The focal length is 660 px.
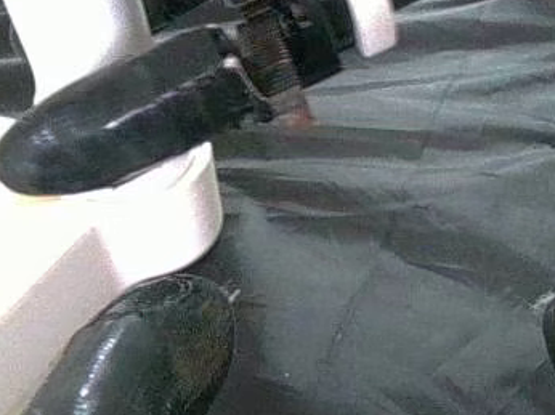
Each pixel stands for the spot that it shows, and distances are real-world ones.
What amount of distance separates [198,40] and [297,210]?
128 mm

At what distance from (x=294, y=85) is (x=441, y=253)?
11.0cm

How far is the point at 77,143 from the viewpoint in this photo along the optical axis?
16.9 cm

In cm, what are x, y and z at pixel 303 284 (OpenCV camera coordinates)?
(1.0, 2.9, 24.6)

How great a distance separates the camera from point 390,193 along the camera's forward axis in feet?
0.94

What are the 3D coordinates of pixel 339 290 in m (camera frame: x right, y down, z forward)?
(0.023, 0.031, 0.241)

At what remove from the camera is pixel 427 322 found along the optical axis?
0.22 m

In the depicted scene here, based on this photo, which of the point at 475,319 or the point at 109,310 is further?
the point at 475,319

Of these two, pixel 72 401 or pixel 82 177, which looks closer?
pixel 72 401

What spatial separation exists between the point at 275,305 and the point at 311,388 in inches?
1.60

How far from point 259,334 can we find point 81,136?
0.10 meters

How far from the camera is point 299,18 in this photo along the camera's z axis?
163 mm

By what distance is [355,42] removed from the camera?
0.550 ft

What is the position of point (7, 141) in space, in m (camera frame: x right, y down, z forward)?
(-0.069, -0.016, 0.177)

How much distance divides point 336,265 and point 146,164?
0.330 ft

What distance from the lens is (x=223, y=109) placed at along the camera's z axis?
169 millimetres

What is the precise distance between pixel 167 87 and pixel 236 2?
2.6cm

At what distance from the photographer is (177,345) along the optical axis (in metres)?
0.08

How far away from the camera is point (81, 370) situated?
0.07 meters

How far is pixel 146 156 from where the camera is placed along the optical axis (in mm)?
173
